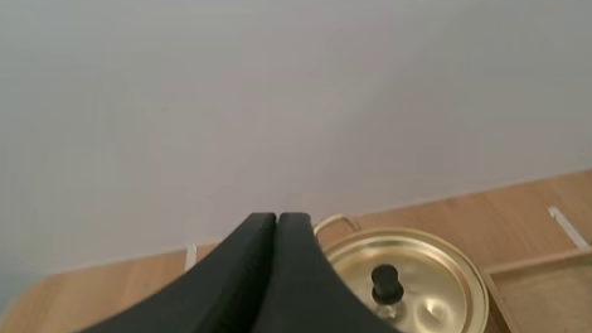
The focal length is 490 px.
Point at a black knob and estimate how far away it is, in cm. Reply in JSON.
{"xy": [388, 292], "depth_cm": 39.2}
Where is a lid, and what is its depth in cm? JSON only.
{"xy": [418, 283], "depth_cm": 40.8}
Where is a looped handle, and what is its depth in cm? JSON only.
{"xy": [331, 220], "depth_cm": 57.5}
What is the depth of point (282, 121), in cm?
56.3
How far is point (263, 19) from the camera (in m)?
0.499
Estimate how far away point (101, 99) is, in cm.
51.9
